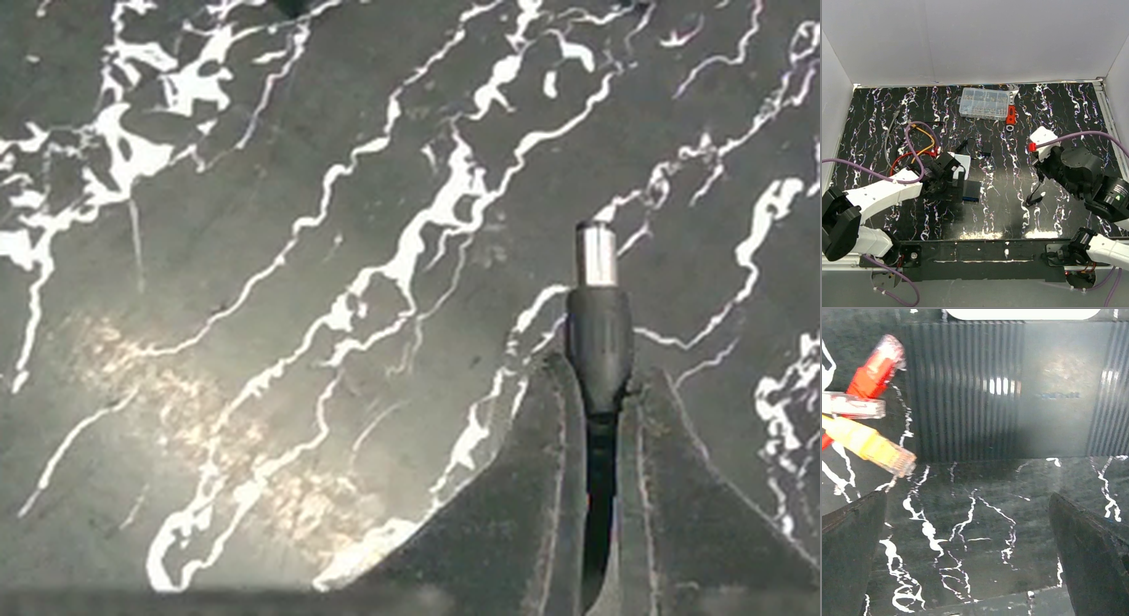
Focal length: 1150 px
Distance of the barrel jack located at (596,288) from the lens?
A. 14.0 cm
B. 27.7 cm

A. 14.0 cm

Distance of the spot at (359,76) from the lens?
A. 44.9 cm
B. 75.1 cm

A. 44.9 cm

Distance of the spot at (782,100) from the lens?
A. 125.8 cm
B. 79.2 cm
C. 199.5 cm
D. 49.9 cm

D. 49.9 cm

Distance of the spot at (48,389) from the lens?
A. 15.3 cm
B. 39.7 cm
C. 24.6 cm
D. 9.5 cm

B. 39.7 cm

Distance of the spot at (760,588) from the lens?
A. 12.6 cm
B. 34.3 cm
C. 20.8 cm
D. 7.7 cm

D. 7.7 cm

